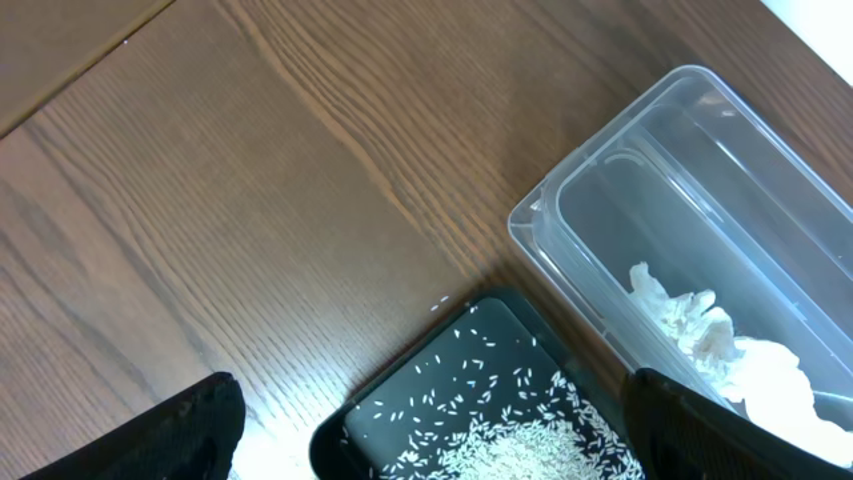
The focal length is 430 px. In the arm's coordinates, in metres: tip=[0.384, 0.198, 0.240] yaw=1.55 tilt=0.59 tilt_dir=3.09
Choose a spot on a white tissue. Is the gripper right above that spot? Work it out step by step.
White tissue: pixel (748, 366)
Spot straight below the gripper: (421, 324)
Offset right in the image ≈ 0.227 m
Offset up in the image ≈ -0.024 m
Image right, in the arm's axes = (cos(yaw), sin(yaw)) = (cos(1.55), sin(1.55)) = (0.021, 1.000)
Image up, in the arm's axes = (-sin(yaw), cos(yaw)) = (-1.000, 0.021)
Move = offset right × image right + offset up × image up = 0.227 × (0.021, 1.000) + (-0.024) × (-1.000, 0.021) = (0.029, 0.226) m
New position = tip + move = (0.384, 0.198) + (0.029, 0.226) = (0.413, 0.424) m
Length of the move = √(0.029² + 0.226²) = 0.228 m
Lined up (within 0.02 m)? 0.228 ≥ 0.02, so no
